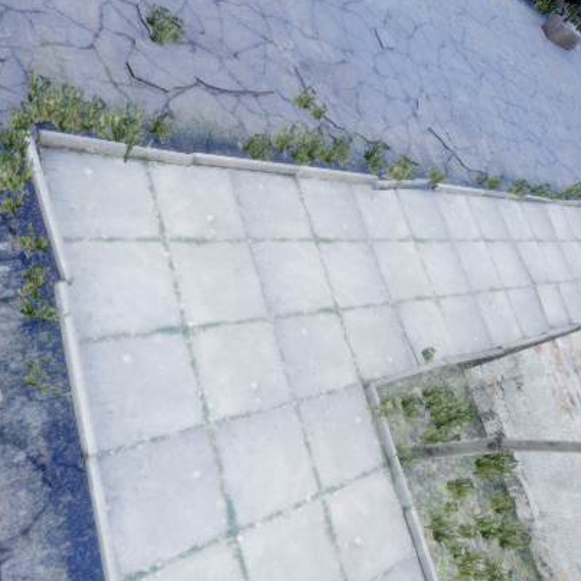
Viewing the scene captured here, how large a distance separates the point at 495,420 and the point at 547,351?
1.33m

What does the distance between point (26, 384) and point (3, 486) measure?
768 millimetres

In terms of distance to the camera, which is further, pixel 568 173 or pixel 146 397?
pixel 568 173

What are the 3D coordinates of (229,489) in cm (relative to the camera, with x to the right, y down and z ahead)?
(-55, 188, 438)

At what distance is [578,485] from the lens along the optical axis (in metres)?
5.32

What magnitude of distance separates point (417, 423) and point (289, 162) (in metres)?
3.92

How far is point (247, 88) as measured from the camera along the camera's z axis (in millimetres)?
6627

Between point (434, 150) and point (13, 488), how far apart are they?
818 centimetres

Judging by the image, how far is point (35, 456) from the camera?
380 centimetres

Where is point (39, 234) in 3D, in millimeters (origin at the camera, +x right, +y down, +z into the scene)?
(-2089, -465, 4209)

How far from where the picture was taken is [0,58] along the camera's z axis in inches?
199

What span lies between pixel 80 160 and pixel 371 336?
12.7 ft

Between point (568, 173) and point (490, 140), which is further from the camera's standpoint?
point (568, 173)

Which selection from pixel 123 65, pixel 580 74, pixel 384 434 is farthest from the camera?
pixel 580 74

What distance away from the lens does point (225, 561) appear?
4.10 meters

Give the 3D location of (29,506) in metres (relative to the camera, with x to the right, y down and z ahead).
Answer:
(-1.92, 1.63, 3.65)

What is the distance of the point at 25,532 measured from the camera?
3.58 metres

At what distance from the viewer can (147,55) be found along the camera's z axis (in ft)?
19.5

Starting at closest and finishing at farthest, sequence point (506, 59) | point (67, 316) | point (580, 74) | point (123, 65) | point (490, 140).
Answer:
point (67, 316) → point (123, 65) → point (490, 140) → point (506, 59) → point (580, 74)

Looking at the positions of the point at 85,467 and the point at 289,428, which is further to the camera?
the point at 289,428

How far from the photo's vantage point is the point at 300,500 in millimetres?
4654

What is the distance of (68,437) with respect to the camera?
3.96m

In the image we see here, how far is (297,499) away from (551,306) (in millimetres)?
6798
